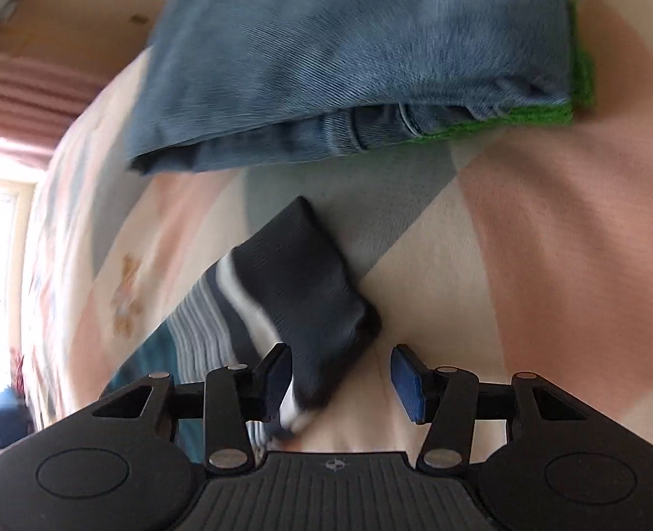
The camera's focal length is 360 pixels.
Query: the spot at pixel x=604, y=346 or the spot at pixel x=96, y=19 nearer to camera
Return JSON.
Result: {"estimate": "spot at pixel x=604, y=346"}
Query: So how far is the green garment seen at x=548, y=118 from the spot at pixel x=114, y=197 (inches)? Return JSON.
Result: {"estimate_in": 15.2}
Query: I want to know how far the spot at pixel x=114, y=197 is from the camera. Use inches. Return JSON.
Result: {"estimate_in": 13.3}
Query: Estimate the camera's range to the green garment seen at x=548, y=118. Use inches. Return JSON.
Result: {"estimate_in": 4.6}
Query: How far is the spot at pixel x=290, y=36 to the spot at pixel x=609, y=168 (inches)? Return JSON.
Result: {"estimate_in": 5.3}
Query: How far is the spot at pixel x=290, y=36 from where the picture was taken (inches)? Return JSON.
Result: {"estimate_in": 4.5}
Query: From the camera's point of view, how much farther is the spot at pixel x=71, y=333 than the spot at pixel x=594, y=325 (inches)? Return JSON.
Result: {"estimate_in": 10.1}
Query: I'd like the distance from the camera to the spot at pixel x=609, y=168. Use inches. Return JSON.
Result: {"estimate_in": 4.3}
